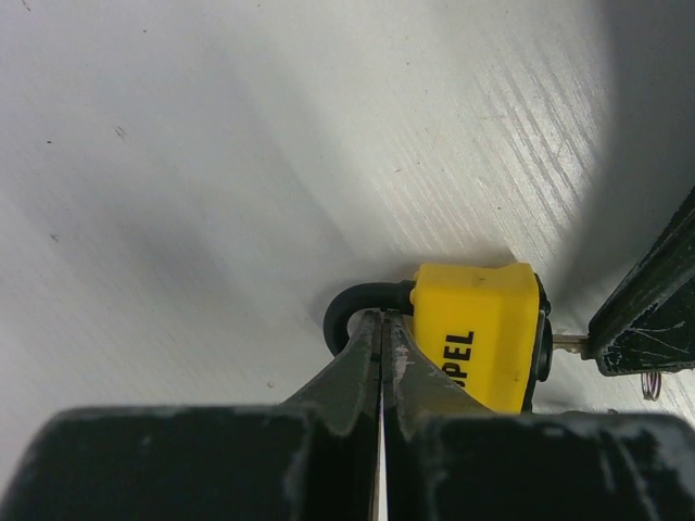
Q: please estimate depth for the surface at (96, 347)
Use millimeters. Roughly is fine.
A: Around 174 mm.
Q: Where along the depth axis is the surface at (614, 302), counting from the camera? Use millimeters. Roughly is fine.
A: Around 126 mm.
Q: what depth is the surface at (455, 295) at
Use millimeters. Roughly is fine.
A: Around 124 mm.
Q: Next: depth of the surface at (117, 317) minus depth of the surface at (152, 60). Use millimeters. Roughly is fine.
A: Around 26 mm.
